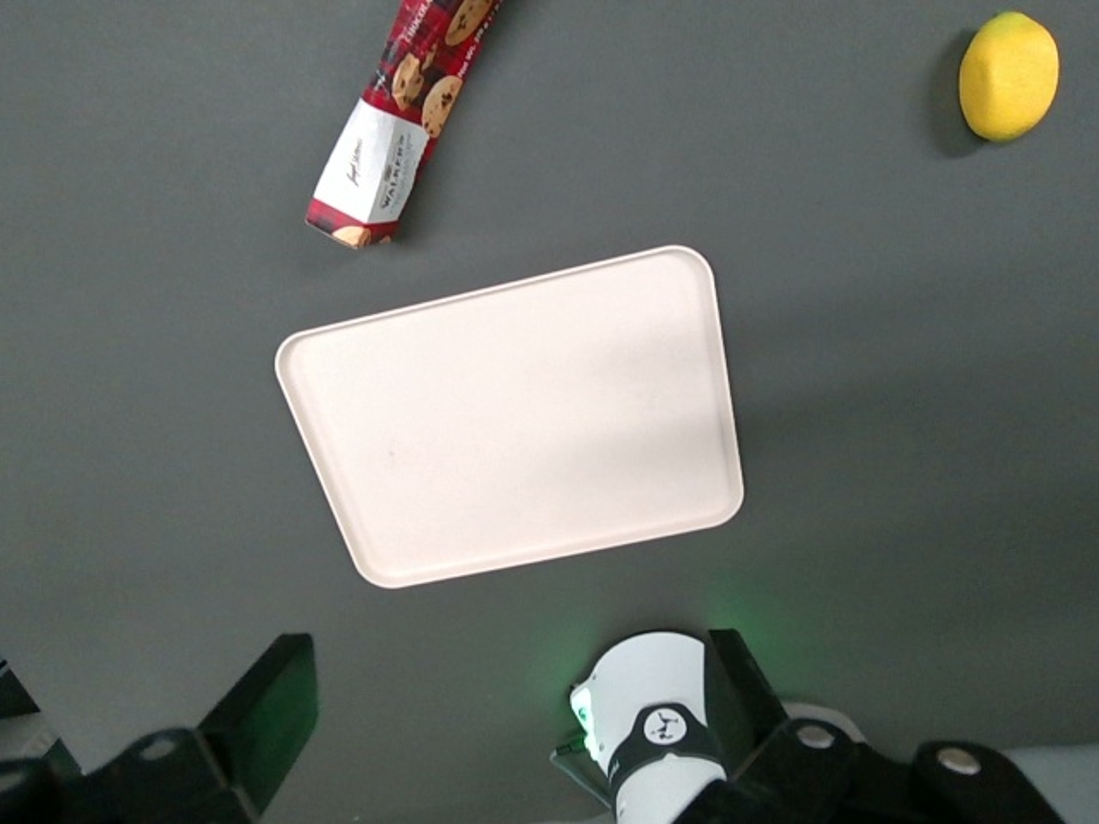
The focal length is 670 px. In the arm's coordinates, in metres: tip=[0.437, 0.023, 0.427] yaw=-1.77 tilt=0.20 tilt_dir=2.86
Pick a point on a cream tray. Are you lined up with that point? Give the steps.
Cream tray: at (516, 412)
Going straight down, the gripper lands at: (544, 305)
Offset right in the image ≈ -0.026 m
Offset up in the image ≈ -0.094 m
Image right, in the arm's axes = (cos(yaw), sin(yaw)) = (cos(-1.77), sin(-1.77)) = (-0.198, -0.980)
Image up, in the arm's axes = (-sin(yaw), cos(yaw)) = (0.980, -0.198)
Move = offset right × image right + offset up × image up = -0.026 × (-0.198, -0.980) + (-0.094) × (0.980, -0.198) = (-0.087, 0.044) m
New position = tip + move = (0.437, 0.023) + (-0.087, 0.044) = (0.350, 0.067) m
Length of the move = √((-0.087)² + 0.044²) = 0.097 m
Lined up (within 0.02 m)? 0.097 ≥ 0.02, so no
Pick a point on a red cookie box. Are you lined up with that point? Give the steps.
Red cookie box: at (397, 121)
Going straight down, the gripper lands at: (544, 305)
Offset right in the image ≈ -0.095 m
Offset up in the image ≈ 0.138 m
Image right, in the arm's axes = (cos(yaw), sin(yaw)) = (cos(-1.77), sin(-1.77)) = (-0.198, -0.980)
Image up, in the arm's axes = (-sin(yaw), cos(yaw)) = (0.980, -0.198)
Move = offset right × image right + offset up × image up = -0.095 × (-0.198, -0.980) + 0.138 × (0.980, -0.198) = (0.154, 0.066) m
New position = tip + move = (0.437, 0.023) + (0.154, 0.066) = (0.591, 0.089) m
Length of the move = √(0.154² + 0.066²) = 0.168 m
Lined up (within 0.02 m)? 0.168 ≥ 0.02, so no
